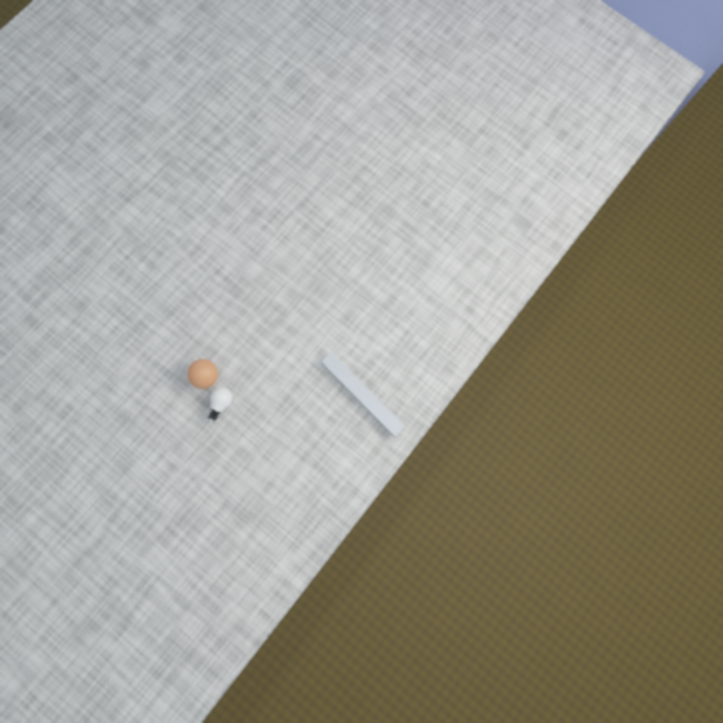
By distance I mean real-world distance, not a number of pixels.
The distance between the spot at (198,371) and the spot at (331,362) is 6 in.
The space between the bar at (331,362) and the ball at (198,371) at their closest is 5 in.
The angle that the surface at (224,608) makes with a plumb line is 90°.
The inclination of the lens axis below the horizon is 77°.
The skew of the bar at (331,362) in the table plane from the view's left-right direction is 46°.
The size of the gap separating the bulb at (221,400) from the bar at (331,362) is 5 in.
